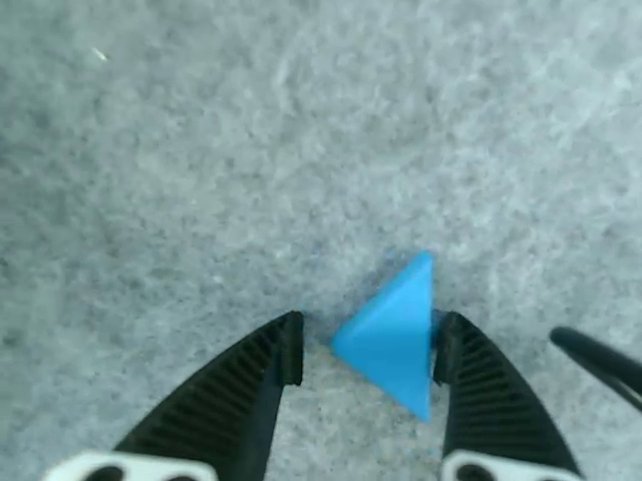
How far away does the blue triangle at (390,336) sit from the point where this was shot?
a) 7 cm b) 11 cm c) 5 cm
b
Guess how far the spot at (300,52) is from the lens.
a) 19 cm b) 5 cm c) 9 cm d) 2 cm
c
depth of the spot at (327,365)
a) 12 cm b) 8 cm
a
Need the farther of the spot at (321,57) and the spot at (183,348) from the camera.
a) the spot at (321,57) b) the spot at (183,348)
b
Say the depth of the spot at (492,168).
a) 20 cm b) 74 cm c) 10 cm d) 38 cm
c
